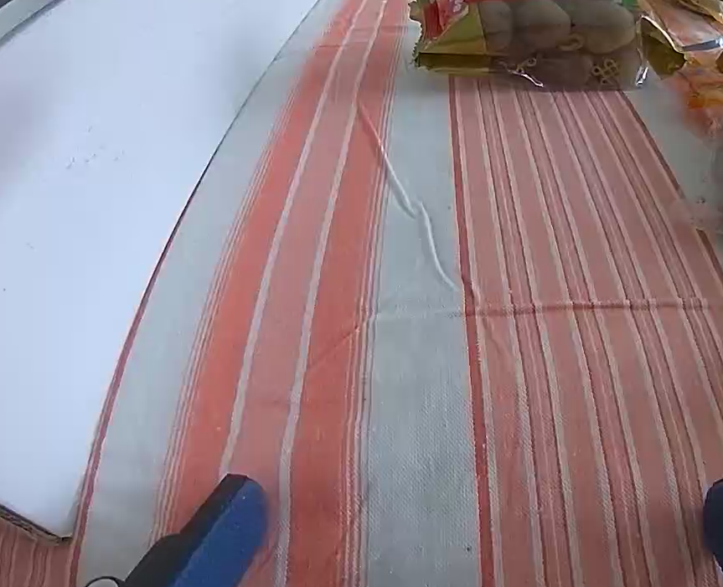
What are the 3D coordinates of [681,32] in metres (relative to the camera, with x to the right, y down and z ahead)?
(0.201, -0.184, 0.268)

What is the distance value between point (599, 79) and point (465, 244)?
129 mm

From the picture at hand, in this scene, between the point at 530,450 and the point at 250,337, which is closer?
the point at 530,450

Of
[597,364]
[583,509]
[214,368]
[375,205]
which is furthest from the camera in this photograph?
[375,205]

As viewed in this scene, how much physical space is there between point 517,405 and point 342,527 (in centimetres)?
5.3

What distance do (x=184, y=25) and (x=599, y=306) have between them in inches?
7.74

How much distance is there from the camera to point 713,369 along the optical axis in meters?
0.117

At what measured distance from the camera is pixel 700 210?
149 millimetres

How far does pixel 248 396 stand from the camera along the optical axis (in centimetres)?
14.3

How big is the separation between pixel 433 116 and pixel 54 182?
0.517 ft

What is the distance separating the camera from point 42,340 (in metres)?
0.126

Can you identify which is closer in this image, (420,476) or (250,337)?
(420,476)

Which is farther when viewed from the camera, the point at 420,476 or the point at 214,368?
the point at 214,368

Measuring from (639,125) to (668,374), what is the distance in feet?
0.431

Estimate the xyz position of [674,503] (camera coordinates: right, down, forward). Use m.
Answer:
(0.071, 0.049, 0.098)

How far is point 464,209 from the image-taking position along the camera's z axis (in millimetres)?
176

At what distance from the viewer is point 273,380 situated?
5.68 inches

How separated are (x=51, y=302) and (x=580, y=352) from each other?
0.150 metres

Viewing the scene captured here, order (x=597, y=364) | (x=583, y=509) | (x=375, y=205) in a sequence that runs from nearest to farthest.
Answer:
(x=583, y=509) → (x=597, y=364) → (x=375, y=205)

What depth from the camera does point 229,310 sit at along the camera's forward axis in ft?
0.544

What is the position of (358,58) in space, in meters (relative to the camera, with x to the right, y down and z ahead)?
(-0.007, -0.135, 0.279)

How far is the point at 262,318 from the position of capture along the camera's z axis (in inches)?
6.31

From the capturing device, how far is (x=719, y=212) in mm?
143
